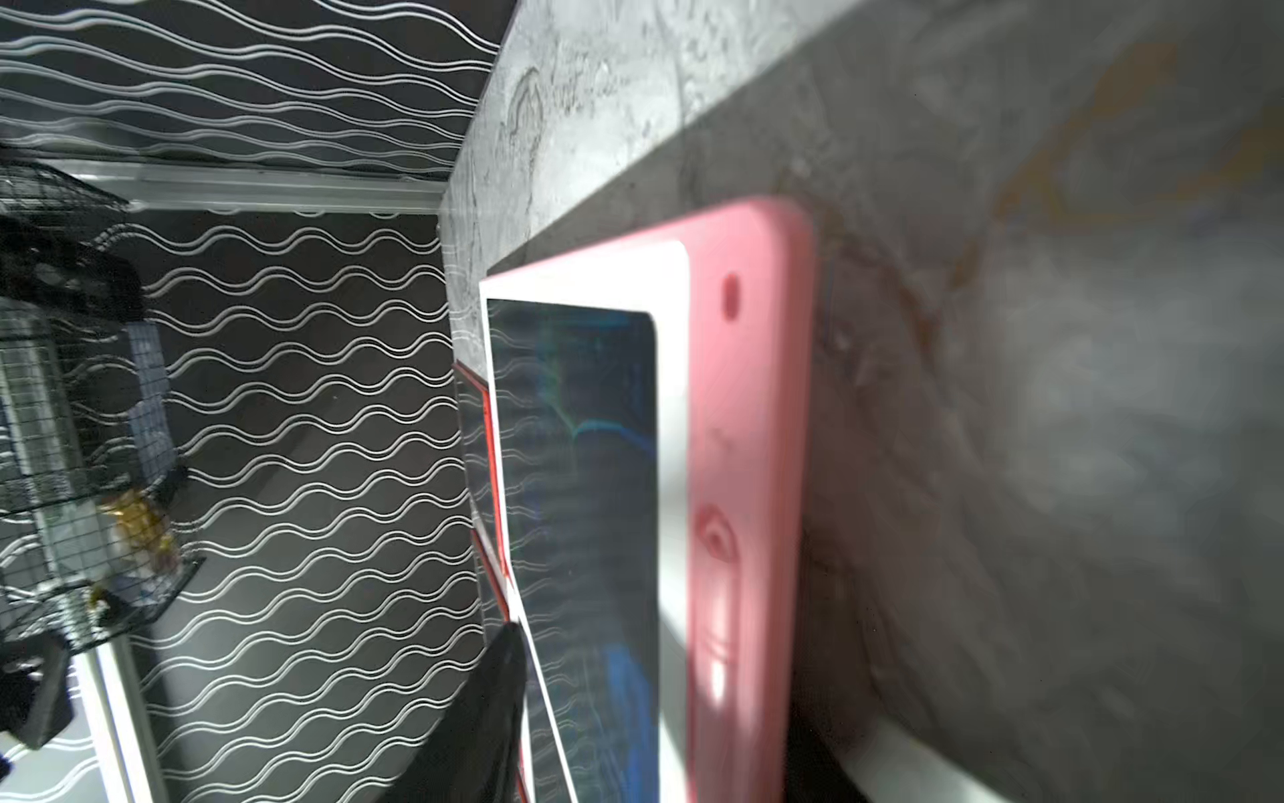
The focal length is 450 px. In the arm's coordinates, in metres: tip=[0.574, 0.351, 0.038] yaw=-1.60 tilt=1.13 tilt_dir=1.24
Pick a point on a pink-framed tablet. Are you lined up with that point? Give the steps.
Pink-framed tablet: at (675, 684)
Going straight down, the gripper lands at: (704, 624)
Gap right in the picture: about 0.014 m, after correcting for the viewing angle (in raw pixels, the point is left of the landing spot)
Gap up in the picture: about 0.003 m
Picture right, in the arm's axes = (cos(yaw), sin(yaw)) = (cos(-1.60), sin(-1.60)) = (-0.029, -1.000)
Picture up, in the arm's axes = (-sin(yaw), cos(yaw)) = (1.000, -0.029)
Move = gap right * picture right + gap up * picture up = 0.014 * (-0.029, -1.000) + 0.003 * (1.000, -0.029) = (0.003, -0.014) m
Target = tip + move = (0.574, 0.351) + (0.003, -0.014) = (0.577, 0.337) m
Length of the move = sqrt(0.003^2 + (-0.014)^2) = 0.014 m
Lined up (within 0.02 m)? 0.014 < 0.02, so yes
